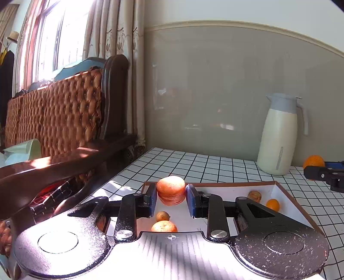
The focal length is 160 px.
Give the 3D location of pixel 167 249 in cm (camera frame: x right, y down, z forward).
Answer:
(-0.2, 3.8, 5.2)

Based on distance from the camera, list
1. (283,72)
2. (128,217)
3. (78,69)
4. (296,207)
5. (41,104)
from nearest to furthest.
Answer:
(128,217) < (296,207) < (283,72) < (78,69) < (41,104)

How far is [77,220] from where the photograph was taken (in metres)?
0.062

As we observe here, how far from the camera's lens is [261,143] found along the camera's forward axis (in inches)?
19.90

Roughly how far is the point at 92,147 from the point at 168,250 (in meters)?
0.486

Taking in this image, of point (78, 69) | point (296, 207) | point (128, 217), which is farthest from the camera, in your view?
point (78, 69)

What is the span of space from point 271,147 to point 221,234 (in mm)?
492

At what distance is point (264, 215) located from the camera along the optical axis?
7.5cm

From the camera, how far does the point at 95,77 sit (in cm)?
53.7

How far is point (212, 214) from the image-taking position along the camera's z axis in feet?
0.255

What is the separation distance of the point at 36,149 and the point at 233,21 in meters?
1.105

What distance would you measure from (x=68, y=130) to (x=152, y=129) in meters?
0.377

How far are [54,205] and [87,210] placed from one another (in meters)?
0.524

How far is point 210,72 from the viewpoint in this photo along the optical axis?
567 mm

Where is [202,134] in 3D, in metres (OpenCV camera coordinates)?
(0.124, -0.060, 0.650)

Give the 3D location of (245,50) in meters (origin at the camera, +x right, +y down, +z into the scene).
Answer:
(0.286, -0.381, 0.492)

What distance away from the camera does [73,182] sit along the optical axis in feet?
1.794

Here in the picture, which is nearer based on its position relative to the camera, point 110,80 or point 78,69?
point 110,80

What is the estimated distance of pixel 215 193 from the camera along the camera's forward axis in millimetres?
346

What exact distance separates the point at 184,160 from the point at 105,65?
46.7 cm

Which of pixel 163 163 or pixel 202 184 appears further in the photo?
pixel 163 163

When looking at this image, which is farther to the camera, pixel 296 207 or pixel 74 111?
pixel 74 111

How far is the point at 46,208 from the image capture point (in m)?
0.388
